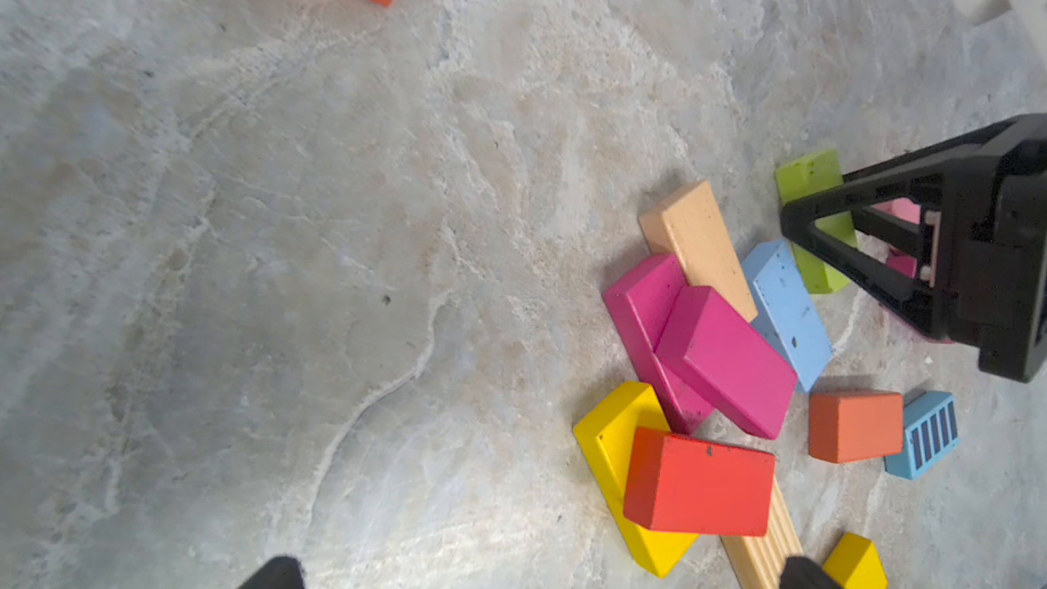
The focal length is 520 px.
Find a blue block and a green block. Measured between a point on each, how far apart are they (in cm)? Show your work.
Blue block: at (790, 324), depth ~ 23.4 cm
Green block: at (806, 175), depth ~ 24.3 cm
Gap in the image plane ~ 6.5 cm
Depth gap = 24.3 - 23.4 = 0.9 cm
Straight-line distance = sqrt(gap in the image plane**2 + depth gap**2) = sqrt(6.5**2 + 0.9**2) = 6.6 cm
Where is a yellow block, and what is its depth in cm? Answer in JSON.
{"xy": [629, 409], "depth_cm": 18.5}
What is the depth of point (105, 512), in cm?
12.4
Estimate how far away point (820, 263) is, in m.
0.246
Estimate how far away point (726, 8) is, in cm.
23.8
